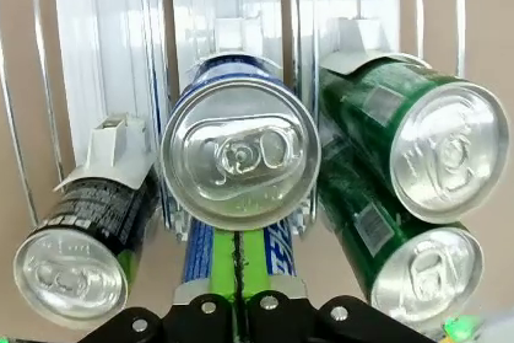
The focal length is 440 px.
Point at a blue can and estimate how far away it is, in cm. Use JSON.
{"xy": [242, 153], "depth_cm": 13.9}
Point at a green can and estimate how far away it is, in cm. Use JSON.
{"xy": [429, 130], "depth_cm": 13.6}
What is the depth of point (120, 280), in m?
0.17
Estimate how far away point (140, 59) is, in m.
0.27
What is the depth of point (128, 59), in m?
0.27
